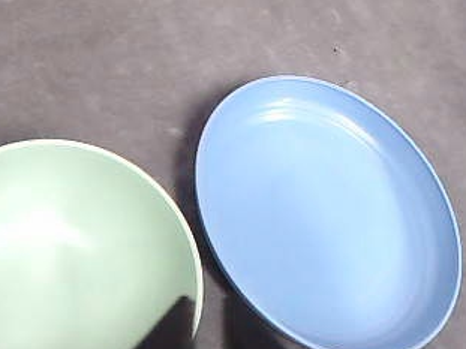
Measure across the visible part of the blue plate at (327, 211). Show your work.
Real size ≈ 19.8 cm
Opposite edges: (217, 108), (440, 330)
Apparent size = sqrt((440 - 217)^2 + (330 - 108)^2) = 315 px
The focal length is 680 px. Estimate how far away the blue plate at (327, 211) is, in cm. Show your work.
Depth = focal length * real size / apparent size = 680 * 19.8 / 315 = 42.7 cm
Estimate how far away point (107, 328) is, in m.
0.355
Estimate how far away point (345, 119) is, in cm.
50.2
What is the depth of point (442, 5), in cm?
65.9
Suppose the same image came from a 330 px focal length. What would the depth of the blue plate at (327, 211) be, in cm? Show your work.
Depth = focal length * real size / apparent size = 330 * 19.8 / 315 = 20.7 cm
